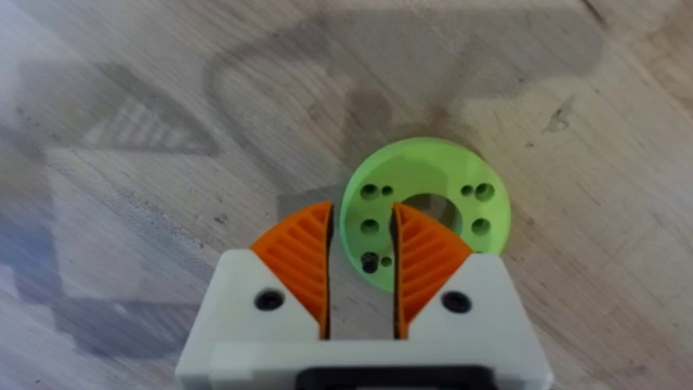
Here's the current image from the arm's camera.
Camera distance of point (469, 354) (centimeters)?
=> About 11.3 cm.
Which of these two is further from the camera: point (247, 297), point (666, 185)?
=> Point (666, 185).
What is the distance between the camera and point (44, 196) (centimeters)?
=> About 22.3 cm.
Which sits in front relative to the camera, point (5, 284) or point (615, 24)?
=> Point (615, 24).
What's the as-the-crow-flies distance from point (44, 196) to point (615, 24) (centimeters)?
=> About 31.1 cm.
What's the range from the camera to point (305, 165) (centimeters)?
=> About 21.4 cm.
